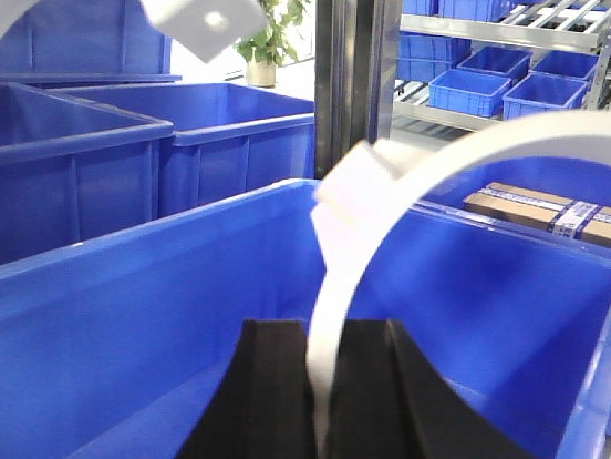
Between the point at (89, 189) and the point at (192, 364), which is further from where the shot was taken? Of the point at (192, 364) and the point at (89, 189), the one farther from the camera is the point at (89, 189).
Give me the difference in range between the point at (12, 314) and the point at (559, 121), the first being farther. Measured from the camera, the point at (12, 314) sits behind the point at (559, 121) by 23.2 cm.
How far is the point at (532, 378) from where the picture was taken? From the viewpoint of this photo, the point at (532, 378) is 47.3 cm away.
